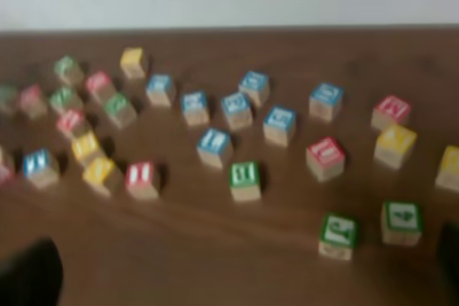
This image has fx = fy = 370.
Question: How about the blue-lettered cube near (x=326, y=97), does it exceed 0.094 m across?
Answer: no

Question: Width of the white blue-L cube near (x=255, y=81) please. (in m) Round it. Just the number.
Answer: 0.04

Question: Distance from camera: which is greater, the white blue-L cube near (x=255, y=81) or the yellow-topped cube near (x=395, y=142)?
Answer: white blue-L cube

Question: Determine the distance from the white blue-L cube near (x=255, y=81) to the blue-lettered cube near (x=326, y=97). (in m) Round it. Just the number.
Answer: 0.09

